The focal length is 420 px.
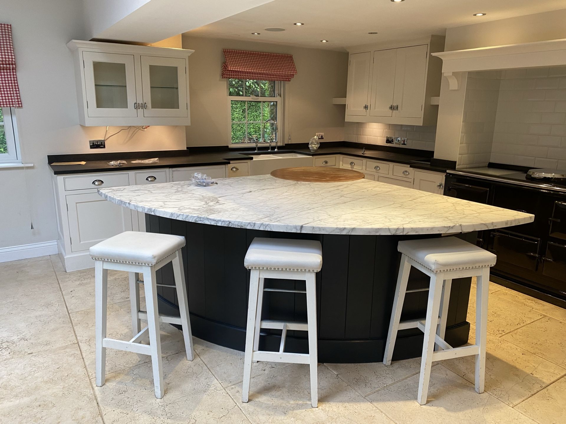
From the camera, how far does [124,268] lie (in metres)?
2.09

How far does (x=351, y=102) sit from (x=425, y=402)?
444 cm

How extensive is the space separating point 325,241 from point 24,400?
175cm

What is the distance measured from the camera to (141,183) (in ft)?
13.2

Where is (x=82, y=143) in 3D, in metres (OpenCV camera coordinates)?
(-2.01, -0.69, 4.20)

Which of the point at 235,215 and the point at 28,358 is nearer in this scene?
the point at 235,215

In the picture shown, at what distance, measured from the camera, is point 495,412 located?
208 cm

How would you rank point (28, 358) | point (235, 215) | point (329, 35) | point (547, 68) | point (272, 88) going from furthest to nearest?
point (272, 88) > point (329, 35) > point (547, 68) > point (28, 358) > point (235, 215)

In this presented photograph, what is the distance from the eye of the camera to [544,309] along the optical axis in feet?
10.7

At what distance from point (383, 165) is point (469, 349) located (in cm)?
317

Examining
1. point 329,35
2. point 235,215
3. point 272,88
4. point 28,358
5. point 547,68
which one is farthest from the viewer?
point 272,88

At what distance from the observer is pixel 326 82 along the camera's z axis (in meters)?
6.04

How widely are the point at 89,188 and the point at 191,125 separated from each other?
164 cm

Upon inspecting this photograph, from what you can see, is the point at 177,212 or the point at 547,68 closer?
the point at 177,212

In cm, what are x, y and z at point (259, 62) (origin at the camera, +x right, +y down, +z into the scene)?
(-30, -190, 533)

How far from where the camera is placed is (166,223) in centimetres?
267

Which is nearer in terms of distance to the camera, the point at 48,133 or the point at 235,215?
the point at 235,215

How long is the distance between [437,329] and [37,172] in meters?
3.81

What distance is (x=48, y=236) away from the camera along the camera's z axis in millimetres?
4246

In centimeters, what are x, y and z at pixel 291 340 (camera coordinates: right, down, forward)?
(5, 75, 245)

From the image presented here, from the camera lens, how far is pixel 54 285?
3.53 m

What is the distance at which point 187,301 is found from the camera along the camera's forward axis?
2.60 m

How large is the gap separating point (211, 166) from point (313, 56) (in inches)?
100.0
